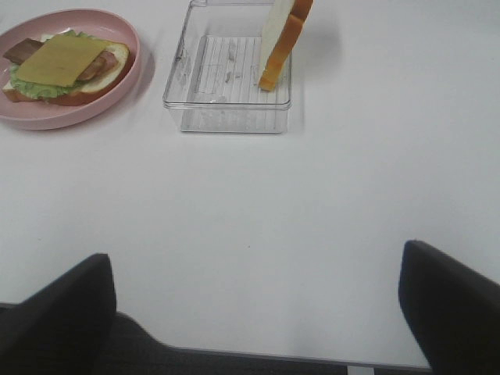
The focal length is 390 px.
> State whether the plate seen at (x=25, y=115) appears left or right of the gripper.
left
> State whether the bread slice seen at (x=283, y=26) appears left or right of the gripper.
right
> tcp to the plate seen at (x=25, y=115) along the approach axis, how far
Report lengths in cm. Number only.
34.9
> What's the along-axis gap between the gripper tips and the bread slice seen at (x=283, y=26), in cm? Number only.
31.1
